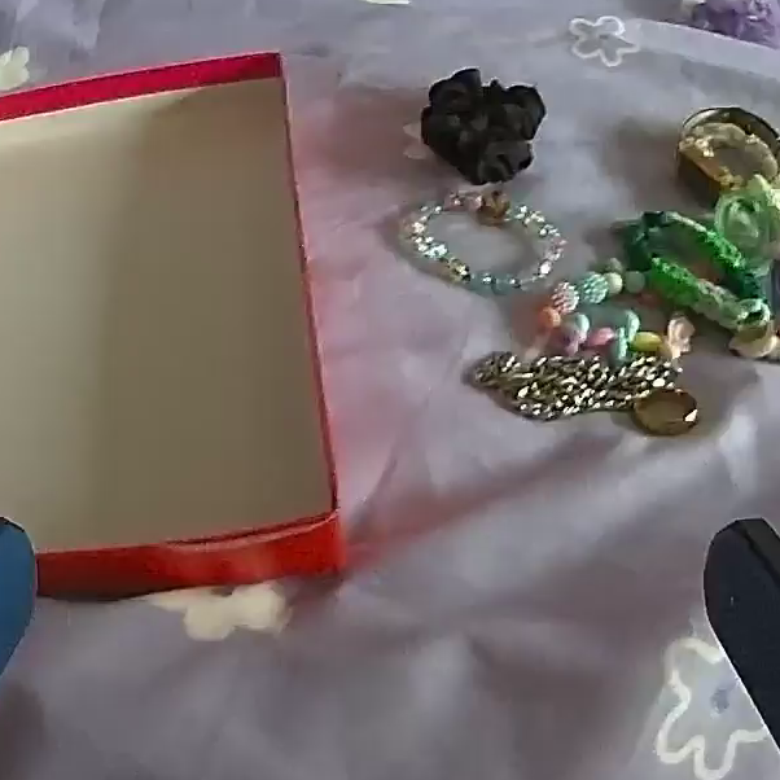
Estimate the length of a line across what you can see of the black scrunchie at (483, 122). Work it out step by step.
Real size ≈ 5.4 cm
Opposite edges: (423, 111), (533, 144)
Size in the image = sqrt((533 - 423)^2 + (144 - 111)^2) = 115 px
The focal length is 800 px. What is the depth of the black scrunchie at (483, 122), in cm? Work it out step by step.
Distance = focal length * real size / size in the image = 800 * 5.4 / 115 = 37.6 cm
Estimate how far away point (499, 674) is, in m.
0.17
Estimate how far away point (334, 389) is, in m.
0.27
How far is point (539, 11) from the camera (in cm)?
48.3
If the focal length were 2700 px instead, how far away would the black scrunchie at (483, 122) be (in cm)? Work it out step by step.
Distance = focal length * real size / size in the image = 2700 * 5.4 / 115 = 126.8 cm
